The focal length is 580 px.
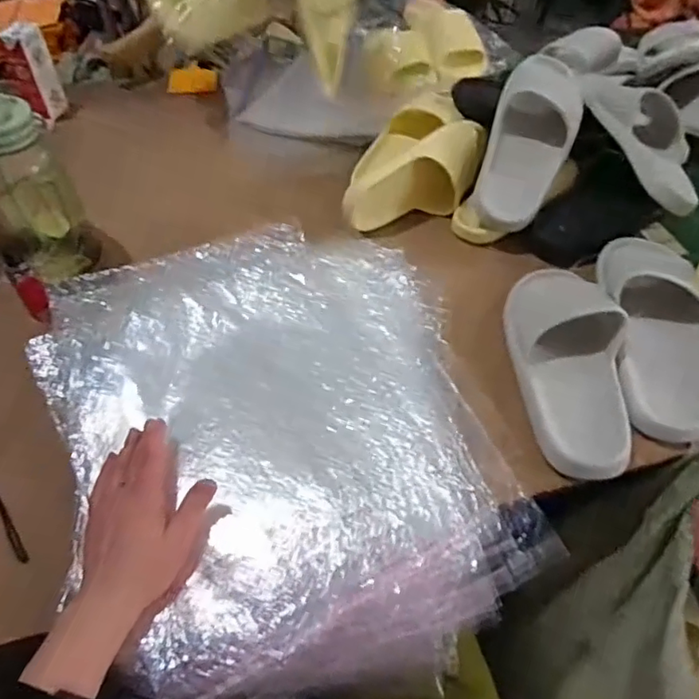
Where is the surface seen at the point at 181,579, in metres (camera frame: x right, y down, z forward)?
(-0.141, 0.194, 0.478)

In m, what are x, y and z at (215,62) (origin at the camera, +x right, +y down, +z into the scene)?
(-0.260, -0.555, 1.138)

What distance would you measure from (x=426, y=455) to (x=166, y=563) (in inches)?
9.56

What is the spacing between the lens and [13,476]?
2.004 feet

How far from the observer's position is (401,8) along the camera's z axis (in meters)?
1.160

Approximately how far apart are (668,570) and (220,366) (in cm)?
51.7

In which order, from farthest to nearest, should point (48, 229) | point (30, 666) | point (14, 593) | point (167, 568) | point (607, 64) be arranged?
point (607, 64), point (48, 229), point (14, 593), point (167, 568), point (30, 666)

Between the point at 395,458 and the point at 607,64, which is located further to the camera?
the point at 607,64

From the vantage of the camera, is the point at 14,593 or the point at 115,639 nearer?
the point at 115,639

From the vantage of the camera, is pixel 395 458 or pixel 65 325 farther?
pixel 65 325

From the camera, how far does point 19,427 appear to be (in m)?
0.625

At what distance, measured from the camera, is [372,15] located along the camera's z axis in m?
1.195

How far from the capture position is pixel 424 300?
0.663 meters

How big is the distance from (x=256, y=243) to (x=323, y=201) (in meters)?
0.164

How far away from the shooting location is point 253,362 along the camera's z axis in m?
0.619

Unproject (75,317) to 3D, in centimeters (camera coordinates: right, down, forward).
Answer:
(-30.2, -3.5, 63.8)

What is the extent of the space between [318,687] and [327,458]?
0.187 metres

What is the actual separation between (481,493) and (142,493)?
29.7 centimetres

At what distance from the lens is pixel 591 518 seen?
25.64 inches

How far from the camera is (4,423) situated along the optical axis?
0.614 m

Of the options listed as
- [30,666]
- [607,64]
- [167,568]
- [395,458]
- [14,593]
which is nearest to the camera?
[30,666]

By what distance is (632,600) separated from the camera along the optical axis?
60.1 centimetres

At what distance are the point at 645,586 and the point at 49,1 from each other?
2.429 m
